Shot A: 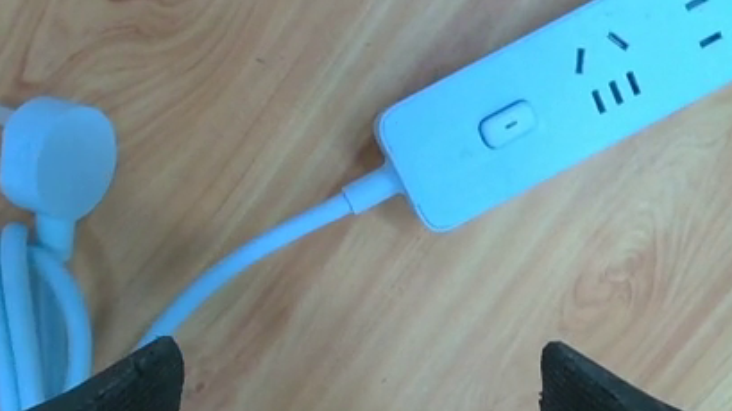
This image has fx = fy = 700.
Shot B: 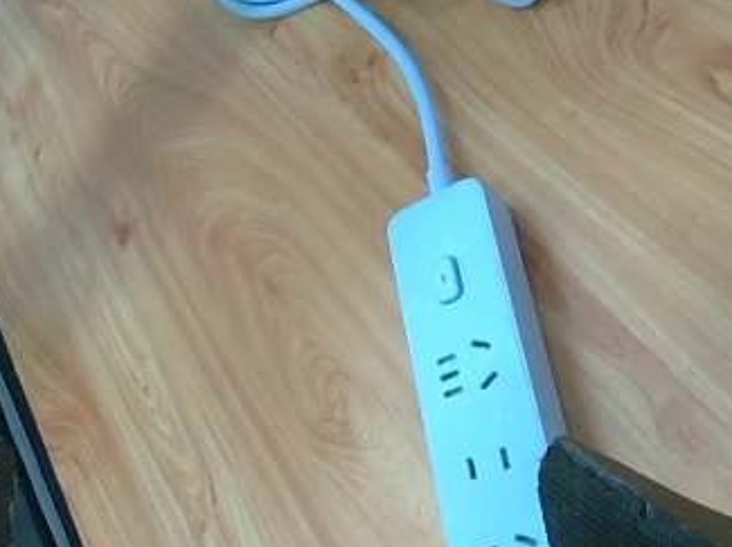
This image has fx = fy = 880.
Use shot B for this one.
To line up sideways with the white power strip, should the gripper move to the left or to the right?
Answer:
right
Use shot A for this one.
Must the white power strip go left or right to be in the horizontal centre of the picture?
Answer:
left
